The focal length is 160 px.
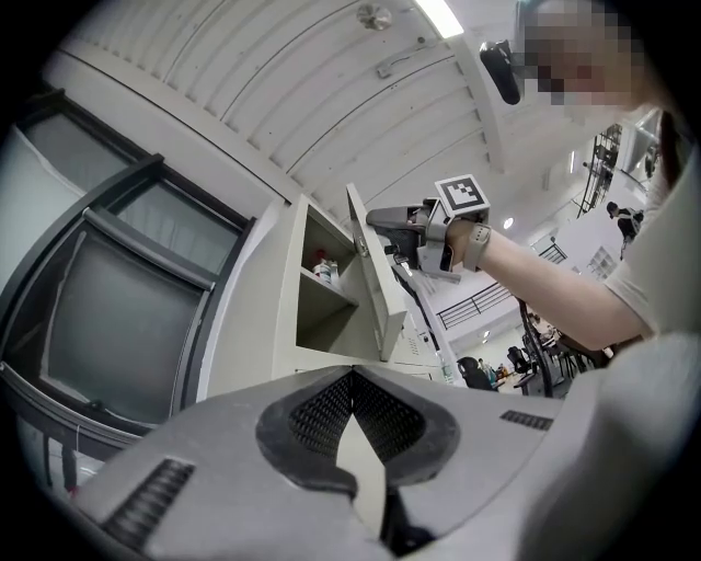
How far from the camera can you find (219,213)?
105.7 centimetres

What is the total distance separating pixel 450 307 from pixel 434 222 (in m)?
7.13

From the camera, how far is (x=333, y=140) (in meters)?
1.10

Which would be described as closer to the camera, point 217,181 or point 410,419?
point 410,419

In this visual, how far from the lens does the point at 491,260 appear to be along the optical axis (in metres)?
0.20

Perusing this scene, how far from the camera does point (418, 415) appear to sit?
52 mm

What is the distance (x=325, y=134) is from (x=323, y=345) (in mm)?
1489

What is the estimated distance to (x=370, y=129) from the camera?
1060 mm

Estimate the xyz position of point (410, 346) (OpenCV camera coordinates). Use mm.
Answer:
(210, 235, 546)

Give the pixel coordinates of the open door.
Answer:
[372,290]

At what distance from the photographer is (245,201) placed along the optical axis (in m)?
1.09

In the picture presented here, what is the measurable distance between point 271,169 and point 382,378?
1570 millimetres

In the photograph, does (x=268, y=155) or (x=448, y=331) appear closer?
(x=268, y=155)

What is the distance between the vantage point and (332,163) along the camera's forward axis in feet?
4.09

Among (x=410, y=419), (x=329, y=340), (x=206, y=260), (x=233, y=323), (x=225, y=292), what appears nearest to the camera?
(x=410, y=419)

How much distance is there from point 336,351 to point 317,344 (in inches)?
3.94

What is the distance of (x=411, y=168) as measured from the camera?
4.368ft

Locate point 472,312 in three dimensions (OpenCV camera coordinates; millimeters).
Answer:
(4641, 1221, 5430)
